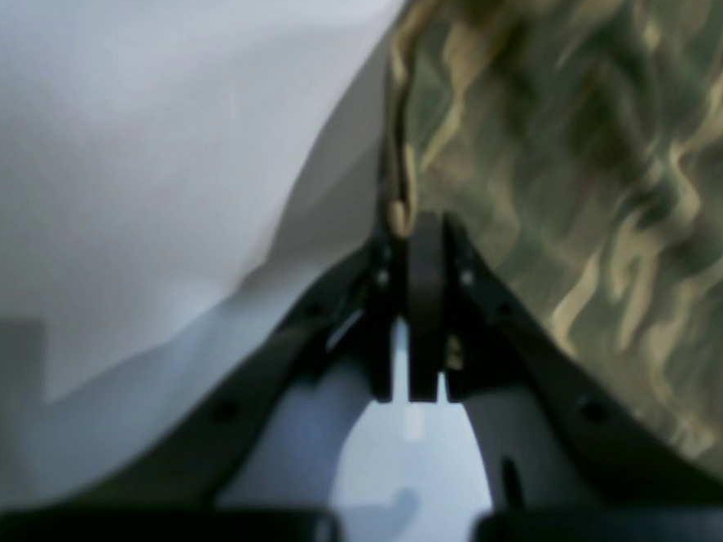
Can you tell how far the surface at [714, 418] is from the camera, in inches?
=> 7.2 in
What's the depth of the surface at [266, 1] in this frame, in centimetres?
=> 12.8 cm
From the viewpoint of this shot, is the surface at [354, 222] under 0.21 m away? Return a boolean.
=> True
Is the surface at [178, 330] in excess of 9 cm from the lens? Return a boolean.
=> True
